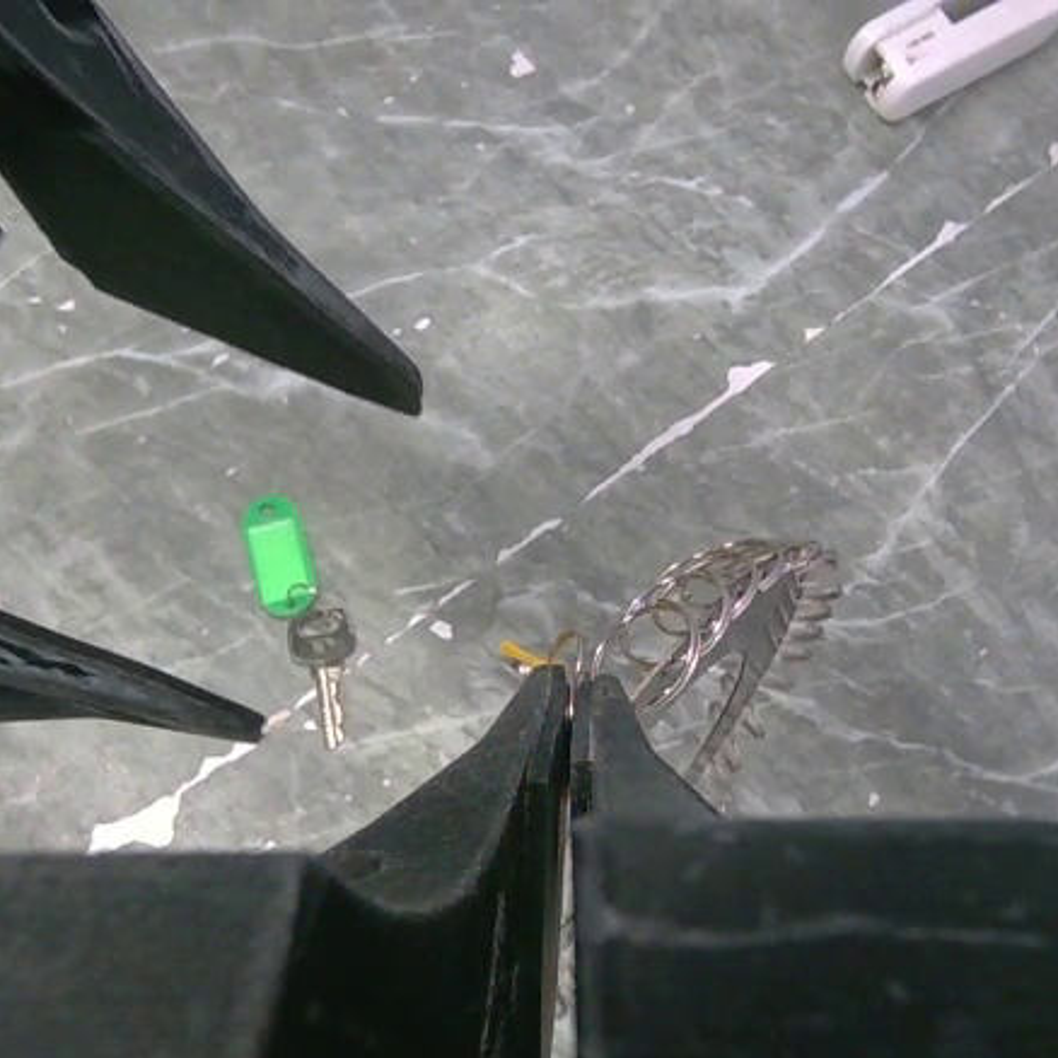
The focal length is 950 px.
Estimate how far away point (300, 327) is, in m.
0.170
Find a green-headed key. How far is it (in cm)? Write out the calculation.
Pixel: (278, 556)
Edge pixels: (267, 499), (293, 617)
Size in pixels = √((293 - 267)² + (617 - 499)²) = 121 px
Physical size ≈ 4.9 cm
Distance from the camera = focal length · physical size / size in pixels = 950 · 4.9 / 121 = 38.5 cm
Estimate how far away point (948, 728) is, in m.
0.372
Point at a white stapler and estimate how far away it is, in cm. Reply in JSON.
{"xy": [952, 44], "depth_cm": 41.3}
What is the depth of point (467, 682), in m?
0.362
